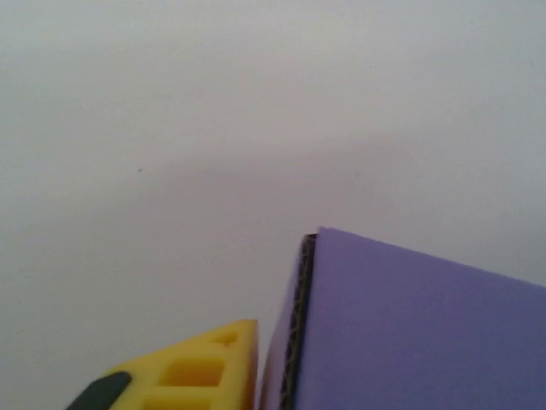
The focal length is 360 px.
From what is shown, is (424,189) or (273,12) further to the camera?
(273,12)

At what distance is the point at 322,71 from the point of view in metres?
0.220

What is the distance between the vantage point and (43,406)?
0.121 metres

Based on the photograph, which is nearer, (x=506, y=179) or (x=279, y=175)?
(x=279, y=175)

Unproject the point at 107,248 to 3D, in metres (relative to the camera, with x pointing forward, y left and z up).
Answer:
(0.148, 0.068, -0.018)

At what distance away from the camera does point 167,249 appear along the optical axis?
0.501ft

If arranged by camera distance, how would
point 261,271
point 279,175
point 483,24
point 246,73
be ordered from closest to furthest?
1. point 261,271
2. point 279,175
3. point 246,73
4. point 483,24

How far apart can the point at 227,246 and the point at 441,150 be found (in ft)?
0.462

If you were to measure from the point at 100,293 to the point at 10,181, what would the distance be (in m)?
0.063

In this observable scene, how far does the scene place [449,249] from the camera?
0.184 metres

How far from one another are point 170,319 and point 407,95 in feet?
0.626

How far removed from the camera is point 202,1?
0.224 meters

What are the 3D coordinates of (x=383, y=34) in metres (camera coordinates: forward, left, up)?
(0.250, -0.077, 0.119)

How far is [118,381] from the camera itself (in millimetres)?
63

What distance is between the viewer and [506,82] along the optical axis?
257 mm

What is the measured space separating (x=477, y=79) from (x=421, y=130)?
7.8cm

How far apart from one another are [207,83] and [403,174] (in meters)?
0.120

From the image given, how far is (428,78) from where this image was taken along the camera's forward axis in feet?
0.785

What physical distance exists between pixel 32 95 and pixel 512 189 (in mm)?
265

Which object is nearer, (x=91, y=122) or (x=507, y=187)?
(x=91, y=122)

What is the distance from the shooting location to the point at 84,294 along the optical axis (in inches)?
5.45

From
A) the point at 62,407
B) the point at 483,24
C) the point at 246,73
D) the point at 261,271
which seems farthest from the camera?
the point at 483,24

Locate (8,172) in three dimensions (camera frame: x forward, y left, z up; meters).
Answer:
(0.152, 0.113, 0.014)
